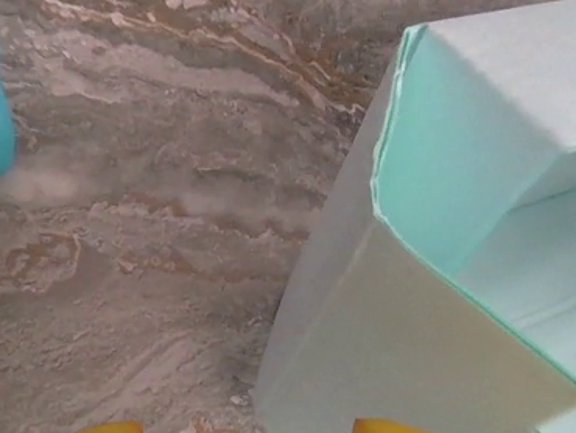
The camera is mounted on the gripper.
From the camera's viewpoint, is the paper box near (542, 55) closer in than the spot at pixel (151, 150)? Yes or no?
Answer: yes
